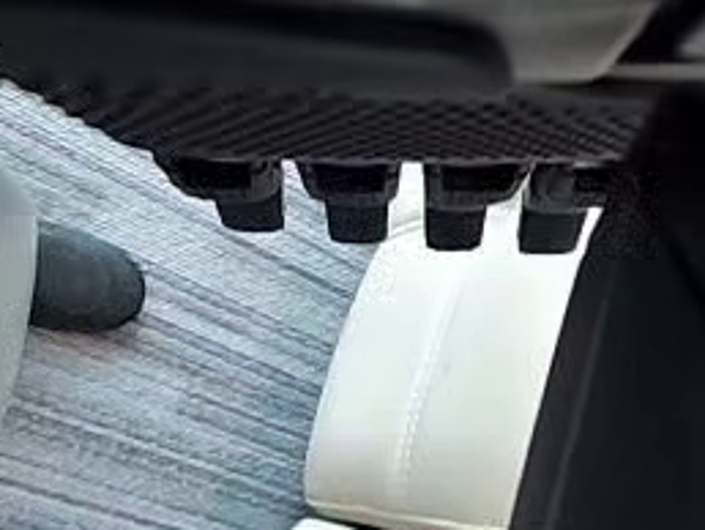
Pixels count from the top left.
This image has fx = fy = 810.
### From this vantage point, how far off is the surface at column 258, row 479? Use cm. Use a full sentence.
The camera is separated from the surface at column 258, row 479 by 61.6 cm.

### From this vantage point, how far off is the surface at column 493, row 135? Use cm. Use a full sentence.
The camera is separated from the surface at column 493, row 135 by 6.9 cm.

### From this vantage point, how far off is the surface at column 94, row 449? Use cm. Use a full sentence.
The camera is separated from the surface at column 94, row 449 by 57.6 cm.

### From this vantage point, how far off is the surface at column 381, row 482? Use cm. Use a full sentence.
The camera is separated from the surface at column 381, row 482 by 57.2 cm.

